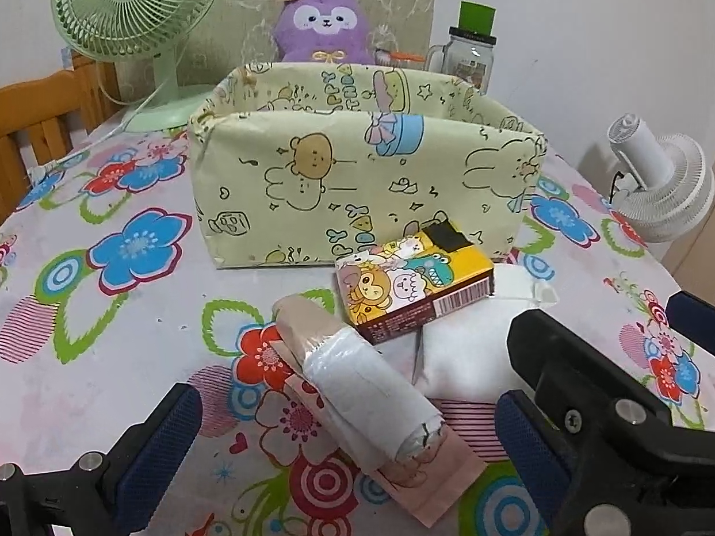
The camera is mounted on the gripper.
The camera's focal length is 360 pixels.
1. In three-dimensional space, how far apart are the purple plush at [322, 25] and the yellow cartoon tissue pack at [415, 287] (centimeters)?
I'd say 43.6 centimeters.
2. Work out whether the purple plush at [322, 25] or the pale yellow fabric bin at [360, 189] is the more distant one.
The purple plush, I'd say.
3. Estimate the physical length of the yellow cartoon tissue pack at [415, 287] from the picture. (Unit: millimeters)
around 77 millimeters
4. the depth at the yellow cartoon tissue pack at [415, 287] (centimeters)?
Roughly 16.7 centimeters from the viewpoint.
